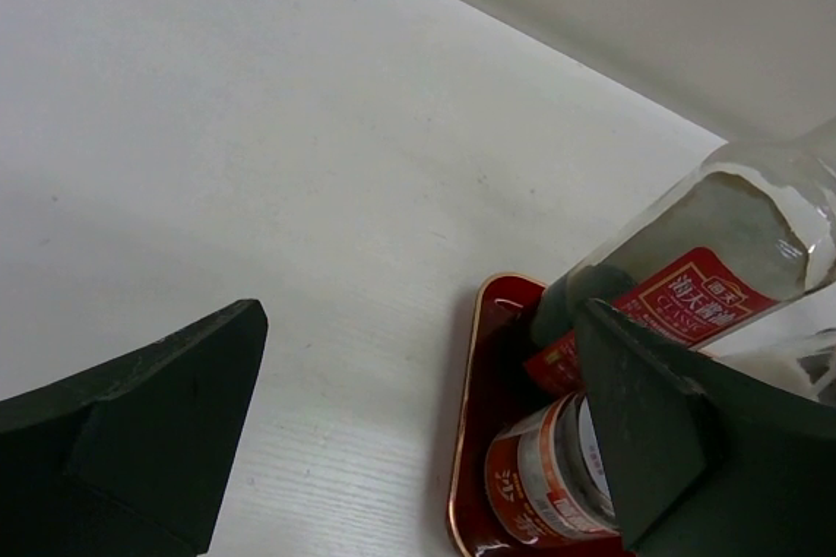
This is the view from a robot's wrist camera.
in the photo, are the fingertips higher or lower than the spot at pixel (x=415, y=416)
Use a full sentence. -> The fingertips are higher in the photo.
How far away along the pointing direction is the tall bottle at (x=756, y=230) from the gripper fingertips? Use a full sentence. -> For the fingertips to be even with the tall bottle at (x=756, y=230), the arm must advance 5.0 cm.
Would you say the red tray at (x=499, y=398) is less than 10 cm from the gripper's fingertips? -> no
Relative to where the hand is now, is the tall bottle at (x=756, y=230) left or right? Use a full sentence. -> To reach the tall bottle at (x=756, y=230), the hand has to go right.
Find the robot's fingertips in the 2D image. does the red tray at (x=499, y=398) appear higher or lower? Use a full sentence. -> The red tray at (x=499, y=398) is lower in the 2D image.
